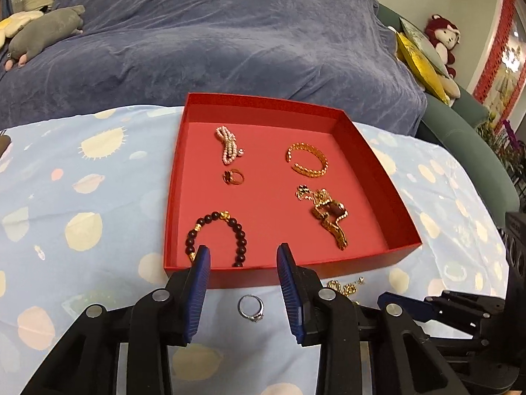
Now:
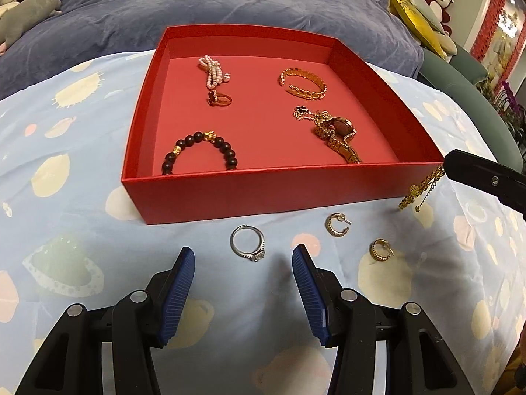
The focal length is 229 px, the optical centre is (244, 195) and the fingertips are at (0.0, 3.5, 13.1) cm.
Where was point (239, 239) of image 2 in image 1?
[244, 304]
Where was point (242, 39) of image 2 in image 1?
[256, 110]
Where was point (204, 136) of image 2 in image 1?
[220, 215]
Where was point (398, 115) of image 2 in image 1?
[387, 197]
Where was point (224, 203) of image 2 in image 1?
[236, 281]
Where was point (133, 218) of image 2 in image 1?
[162, 283]
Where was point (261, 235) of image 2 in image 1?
[261, 303]
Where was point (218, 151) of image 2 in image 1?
[231, 230]
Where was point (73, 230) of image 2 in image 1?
[111, 287]
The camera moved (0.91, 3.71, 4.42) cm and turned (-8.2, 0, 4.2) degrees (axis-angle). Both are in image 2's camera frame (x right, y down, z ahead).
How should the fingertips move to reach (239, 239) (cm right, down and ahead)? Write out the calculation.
Same point in image 1: (244, 304)
Lens distortion: too large to triangulate
Depth by eye ≈ 14.1 cm
Right of the camera = (x - centre x) · depth / focal length = (239 - 244) · 14.1 / 229 = -0.3 cm
Down from the camera = (y - centre y) · depth / focal length = (239 - 195) · 14.1 / 229 = 2.7 cm
From the fingertips = (right, down, depth) - fingertips = (-0.3, 2.7, 14.1) - (0.0, 3.5, 13.1) = (-0.3, -0.8, 1.0) cm
Would the fingertips close on that exact spot? maybe
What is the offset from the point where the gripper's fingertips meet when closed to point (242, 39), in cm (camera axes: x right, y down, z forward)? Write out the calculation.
Same point in image 1: (256, 110)
Lens distortion: too large to triangulate
Depth by eye ≈ 25.1 cm
Right of the camera ≈ -0.3 cm
Down from the camera ≈ -20.6 cm
From the fingertips = (right, down, depth) - fingertips = (-0.3, -20.6, 25.1) - (0.0, 3.5, 13.1) = (-0.3, -24.1, 12.0) cm
Would the fingertips close on that exact spot? no
